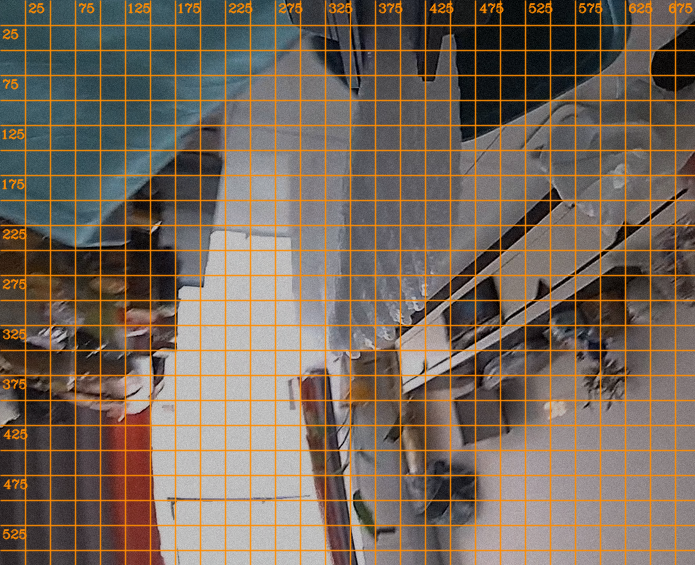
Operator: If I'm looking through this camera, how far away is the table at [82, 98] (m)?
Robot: I'd estimate 0.23 m.
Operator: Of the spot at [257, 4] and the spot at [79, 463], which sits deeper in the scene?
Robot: I'd go with the spot at [79, 463].
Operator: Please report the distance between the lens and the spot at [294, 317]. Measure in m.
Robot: Estimated at 2.68 m.
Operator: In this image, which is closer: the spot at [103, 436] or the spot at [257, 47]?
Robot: The spot at [257, 47] is in front.
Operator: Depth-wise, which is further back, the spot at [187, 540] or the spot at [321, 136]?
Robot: The spot at [187, 540], it's more distant.
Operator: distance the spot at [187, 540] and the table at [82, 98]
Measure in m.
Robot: ~3.75 m
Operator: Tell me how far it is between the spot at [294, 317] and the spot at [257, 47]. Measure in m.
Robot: Looks like 2.50 m.
